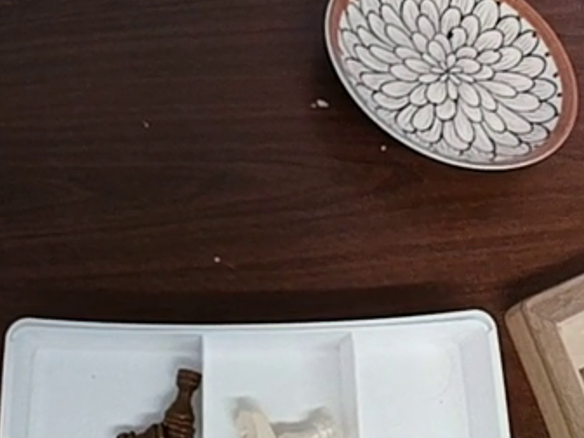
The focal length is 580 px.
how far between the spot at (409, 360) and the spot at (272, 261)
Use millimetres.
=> 104 mm
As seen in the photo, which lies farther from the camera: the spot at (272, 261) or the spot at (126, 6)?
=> the spot at (126, 6)
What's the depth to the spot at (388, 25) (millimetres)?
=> 451 mm
